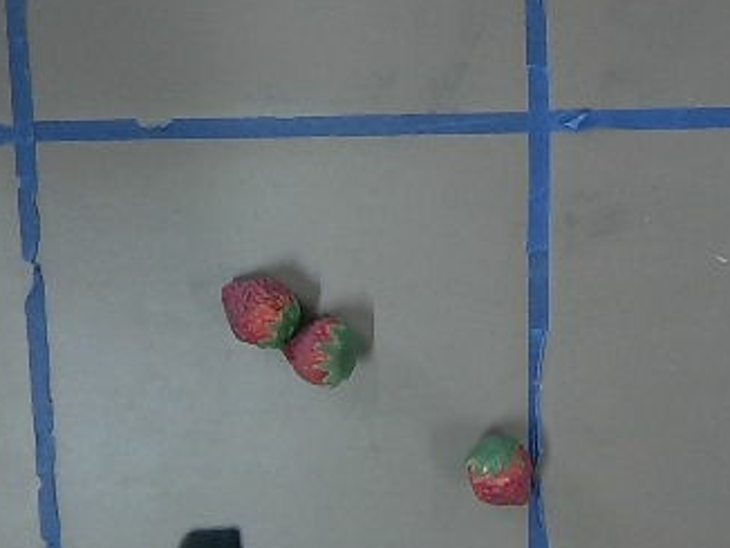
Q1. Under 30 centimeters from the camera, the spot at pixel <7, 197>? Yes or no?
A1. no

